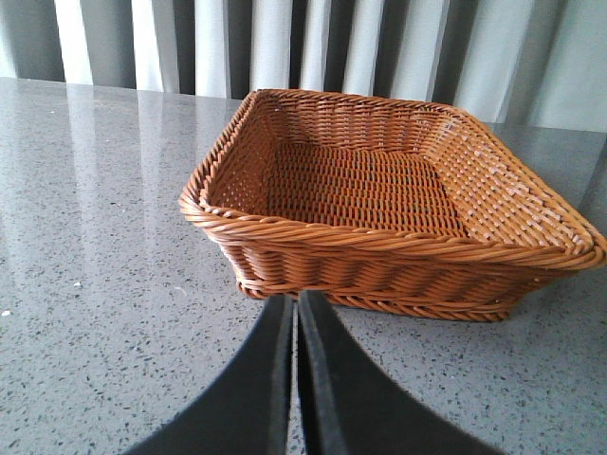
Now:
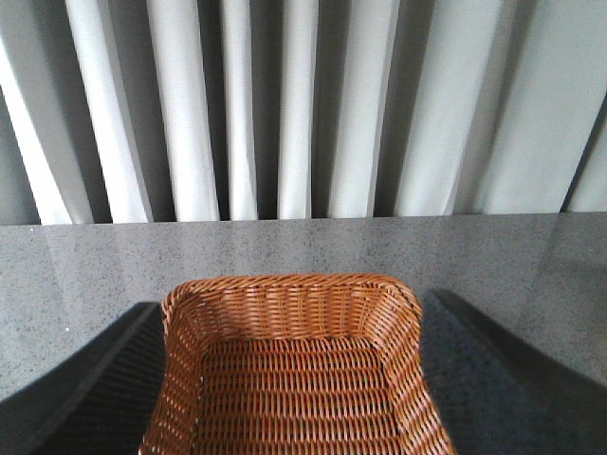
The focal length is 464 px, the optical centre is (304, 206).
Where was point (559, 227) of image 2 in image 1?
out of view
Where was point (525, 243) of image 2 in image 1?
[575, 142]
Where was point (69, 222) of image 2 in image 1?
[161, 89]
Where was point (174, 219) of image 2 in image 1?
hidden
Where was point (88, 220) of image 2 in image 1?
[176, 90]
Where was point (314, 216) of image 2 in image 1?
hidden
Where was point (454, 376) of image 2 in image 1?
on the gripper
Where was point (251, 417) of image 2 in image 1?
[317, 177]
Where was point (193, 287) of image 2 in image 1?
[273, 91]
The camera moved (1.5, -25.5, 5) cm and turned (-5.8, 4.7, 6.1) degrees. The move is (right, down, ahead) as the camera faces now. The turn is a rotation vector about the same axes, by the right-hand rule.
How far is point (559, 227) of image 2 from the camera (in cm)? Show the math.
In image 1: out of view, so can't triangulate
Depth: about 68.8 cm
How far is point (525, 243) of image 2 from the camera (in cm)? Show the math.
In image 1: (575, 142)
Lens distortion: small
Without the rotation = (575, 142) rotated by (5.8, -4.7, -6.1) degrees = (521, 71)
Parallax in y = 71 - 243 = -172 px
Pixels from centre = 71 - 206 = -135 px
Depth = (focal length * move down - pixels from centre * move ahead) / parallax = (464 * (-25.5) - (-135) * 5) / (-172) = (-11832 - (-675)) / (-172) = -11157 / (-172) = 64.9 cm
